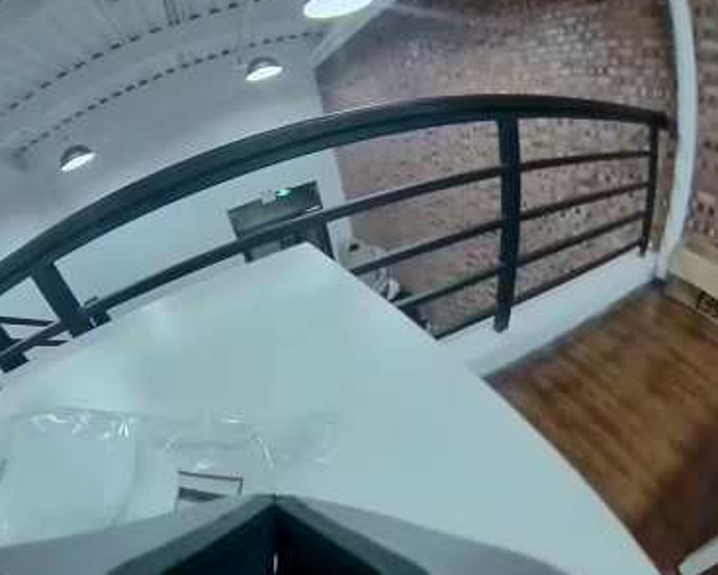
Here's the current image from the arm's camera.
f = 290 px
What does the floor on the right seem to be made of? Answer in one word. Wood
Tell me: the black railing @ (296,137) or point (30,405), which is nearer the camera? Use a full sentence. Between the black railing @ (296,137) and point (30,405), the lens is nearest to point (30,405).
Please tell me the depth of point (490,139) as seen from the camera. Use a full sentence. The distance from the camera to point (490,139) is 9.3 ft.
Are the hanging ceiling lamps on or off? The hanging lamps appear to be on.
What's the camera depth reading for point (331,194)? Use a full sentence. As far as I can tell, point (331,194) is 20.3 ft from the camera.
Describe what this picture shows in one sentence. A wide-angle view shows a white table with clear plastic wrapping on it beside a black railing, with a brick wall, a white wall and hanging lamps beyond.
